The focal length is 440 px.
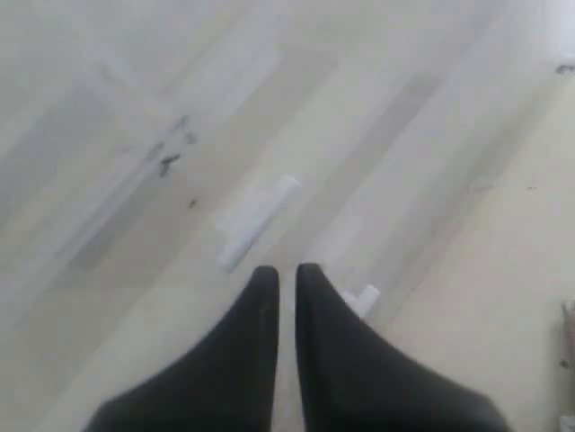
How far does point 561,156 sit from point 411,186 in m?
0.067

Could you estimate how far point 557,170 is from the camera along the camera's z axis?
0.198m

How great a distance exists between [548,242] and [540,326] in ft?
0.116

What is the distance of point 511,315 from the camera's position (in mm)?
176

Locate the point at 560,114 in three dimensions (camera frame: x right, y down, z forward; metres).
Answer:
(0.130, -0.038, 0.212)

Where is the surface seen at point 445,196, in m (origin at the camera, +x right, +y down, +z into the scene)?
(0.078, 0.000, 0.217)

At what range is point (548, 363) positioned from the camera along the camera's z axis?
0.163 m

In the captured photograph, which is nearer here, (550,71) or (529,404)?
(529,404)

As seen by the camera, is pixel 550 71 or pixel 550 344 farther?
pixel 550 71

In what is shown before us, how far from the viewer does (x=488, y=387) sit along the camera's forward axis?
0.167 metres

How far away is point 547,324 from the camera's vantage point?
169 millimetres

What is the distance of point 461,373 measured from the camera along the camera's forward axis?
0.570 feet

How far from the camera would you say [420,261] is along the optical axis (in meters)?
0.205

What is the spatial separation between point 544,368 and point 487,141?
10.8cm

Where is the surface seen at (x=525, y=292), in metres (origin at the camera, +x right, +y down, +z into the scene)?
(0.096, 0.039, 0.178)

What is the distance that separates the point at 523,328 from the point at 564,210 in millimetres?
54

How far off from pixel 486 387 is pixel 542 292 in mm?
43

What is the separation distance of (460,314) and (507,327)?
0.69 inches

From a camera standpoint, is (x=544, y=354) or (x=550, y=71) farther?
(x=550, y=71)

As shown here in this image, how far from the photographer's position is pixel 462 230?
0.204 metres

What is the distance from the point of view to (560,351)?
0.536 feet
